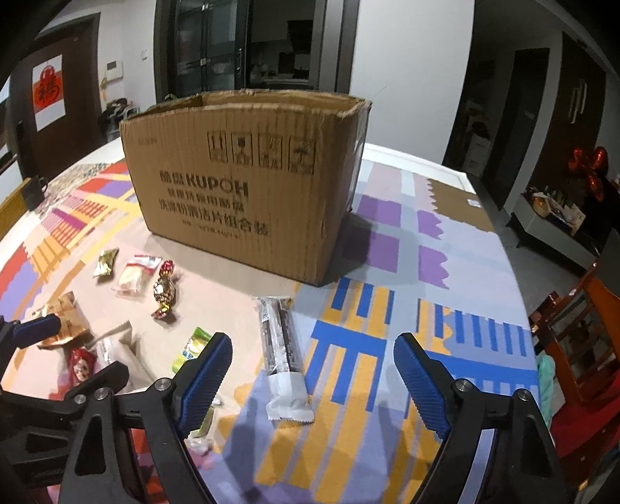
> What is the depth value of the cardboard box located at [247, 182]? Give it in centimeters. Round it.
16 centimeters
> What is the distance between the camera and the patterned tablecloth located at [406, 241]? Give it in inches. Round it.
11 inches
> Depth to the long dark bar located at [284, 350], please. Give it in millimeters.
157 millimeters
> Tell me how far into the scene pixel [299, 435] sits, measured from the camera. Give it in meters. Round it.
0.13 meters
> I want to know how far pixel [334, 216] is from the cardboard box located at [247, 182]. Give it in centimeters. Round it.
7 centimeters
